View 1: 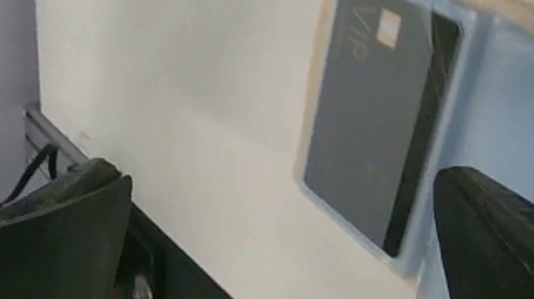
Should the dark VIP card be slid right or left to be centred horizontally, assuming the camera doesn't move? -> Left
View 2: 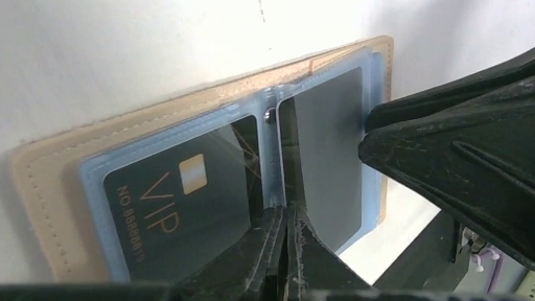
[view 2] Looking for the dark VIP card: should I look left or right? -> Left
